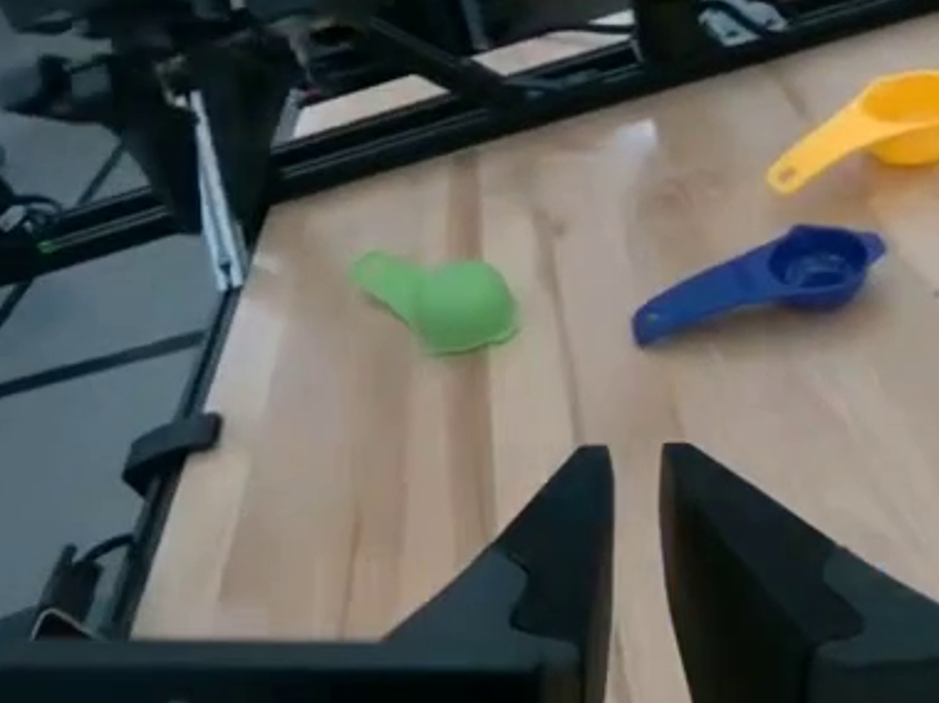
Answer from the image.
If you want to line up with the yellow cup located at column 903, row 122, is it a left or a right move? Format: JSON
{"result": "right"}
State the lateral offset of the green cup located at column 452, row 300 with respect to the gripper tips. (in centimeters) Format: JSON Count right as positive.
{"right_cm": -6.7}
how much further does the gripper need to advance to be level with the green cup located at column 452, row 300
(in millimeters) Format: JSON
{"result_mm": 338}
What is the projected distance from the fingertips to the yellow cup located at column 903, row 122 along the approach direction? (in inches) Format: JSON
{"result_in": 14.6}
